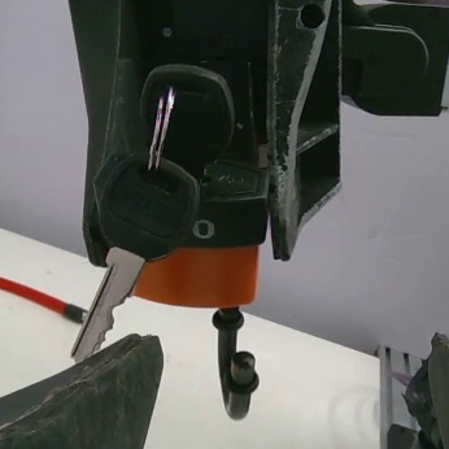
Q1. Distance, please: fingertips to the key at (x=125, y=267). (Unit: inches) Roughly is fine.
A1. 2 inches

